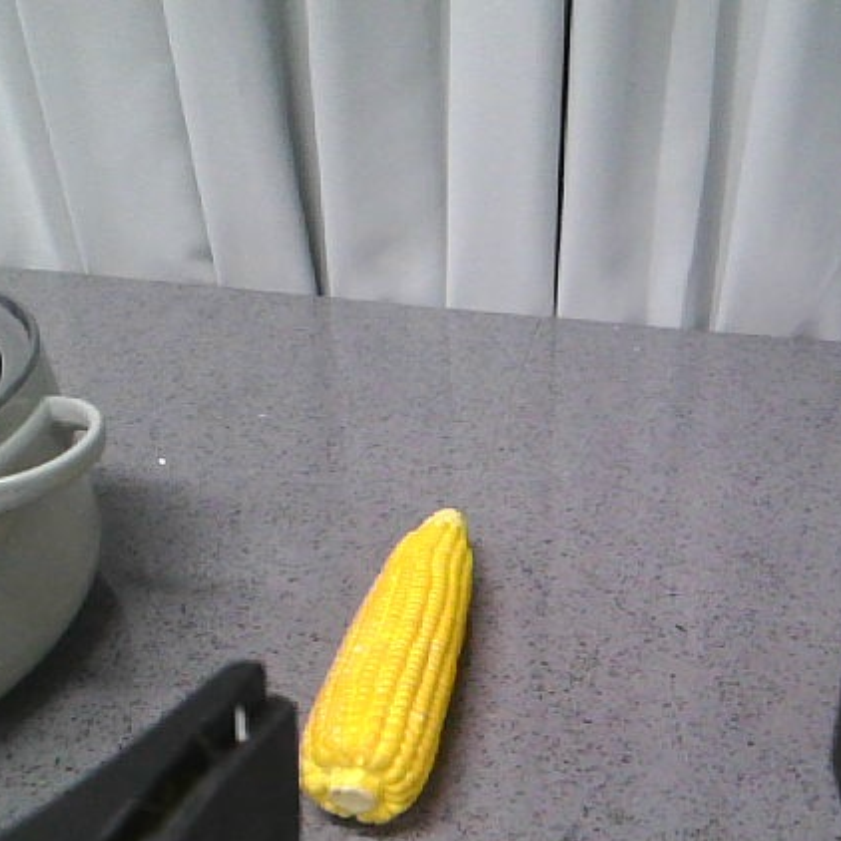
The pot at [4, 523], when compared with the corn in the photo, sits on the left.
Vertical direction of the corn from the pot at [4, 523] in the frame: down
